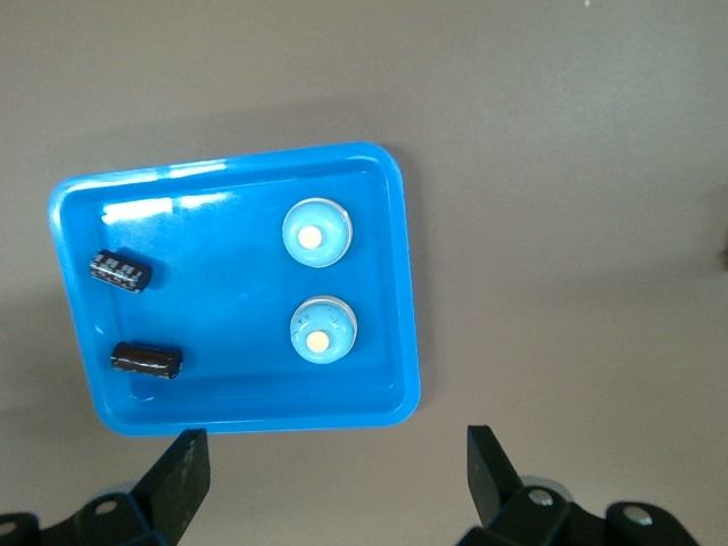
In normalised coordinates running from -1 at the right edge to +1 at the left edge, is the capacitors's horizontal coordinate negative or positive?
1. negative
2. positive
2
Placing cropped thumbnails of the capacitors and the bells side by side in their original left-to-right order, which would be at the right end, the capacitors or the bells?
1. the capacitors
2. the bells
2
